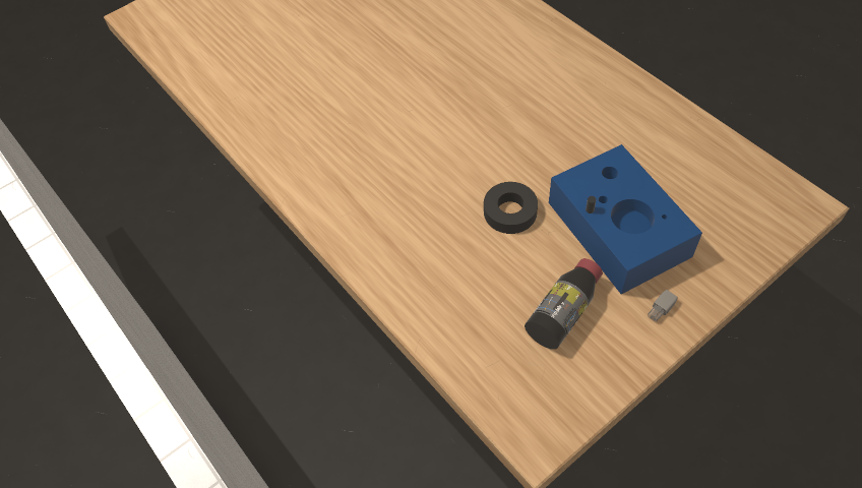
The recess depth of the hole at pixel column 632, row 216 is 21 mm.
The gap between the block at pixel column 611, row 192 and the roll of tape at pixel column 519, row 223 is 17 mm.
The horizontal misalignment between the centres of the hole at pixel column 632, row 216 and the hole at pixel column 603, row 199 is 40 mm.
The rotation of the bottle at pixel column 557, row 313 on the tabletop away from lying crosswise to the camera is 53 degrees.
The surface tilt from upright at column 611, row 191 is 89 degrees.
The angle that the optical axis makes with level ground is 56 degrees.
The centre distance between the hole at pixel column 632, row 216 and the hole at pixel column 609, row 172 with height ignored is 67 mm.
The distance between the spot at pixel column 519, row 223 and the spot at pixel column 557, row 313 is 144 mm.
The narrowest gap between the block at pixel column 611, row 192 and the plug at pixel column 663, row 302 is 24 mm.
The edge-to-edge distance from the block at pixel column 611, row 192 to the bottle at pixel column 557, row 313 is 12 mm.
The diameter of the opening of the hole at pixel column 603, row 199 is 11 mm.
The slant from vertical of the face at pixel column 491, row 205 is 90 degrees.
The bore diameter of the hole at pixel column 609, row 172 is 20 mm.
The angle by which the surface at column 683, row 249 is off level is 90 degrees.
